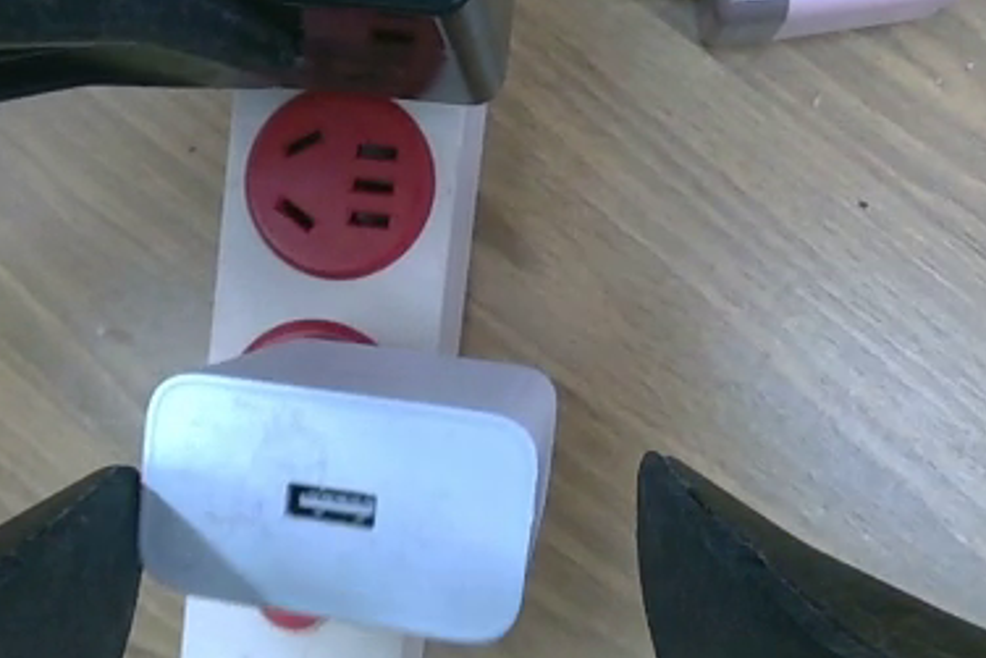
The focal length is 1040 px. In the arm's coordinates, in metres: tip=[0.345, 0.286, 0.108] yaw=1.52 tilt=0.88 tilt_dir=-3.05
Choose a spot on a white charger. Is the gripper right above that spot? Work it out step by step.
White charger: at (329, 481)
Spot straight below the gripper: (388, 484)
Offset right in the picture: about -0.006 m
Offset up in the picture: about 0.003 m
Picture right, in the arm's axes = (cos(yaw), sin(yaw)) = (cos(1.52), sin(1.52)) = (0.051, 0.999)
Picture up, in the arm's axes = (-sin(yaw), cos(yaw)) = (-0.999, 0.051)
Move = offset right * picture right + offset up * picture up = -0.006 * (0.051, 0.999) + 0.003 * (-0.999, 0.051) = (-0.003, -0.006) m
Goal = tip + move = (0.345, 0.286) + (-0.003, -0.006) = (0.342, 0.280) m
Length of the move = sqrt((-0.003)^2 + (-0.006)^2) = 0.007 m
Lined up (within 0.02 m)? 0.007 < 0.02, so yes
